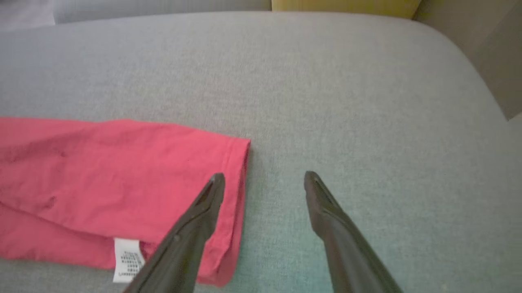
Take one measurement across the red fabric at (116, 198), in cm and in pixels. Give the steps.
Physical size ≈ 12.4 cm
Endpoints: (108, 268), (127, 120)
Size in pixels = √((127 − 108)² + (268 − 120)²) = 149 px
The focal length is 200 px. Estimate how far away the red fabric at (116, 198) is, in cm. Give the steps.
Depth = focal length × physical size ÷ size in pixels = 200 × 12.4 ÷ 149 = 16.6 cm
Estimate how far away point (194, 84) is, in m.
0.224
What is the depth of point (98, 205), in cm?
15.6
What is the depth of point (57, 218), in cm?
15.3
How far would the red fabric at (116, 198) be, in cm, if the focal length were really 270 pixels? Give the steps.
Depth = focal length × physical size ÷ size in pixels = 270 × 12.4 ÷ 149 = 22.5 cm
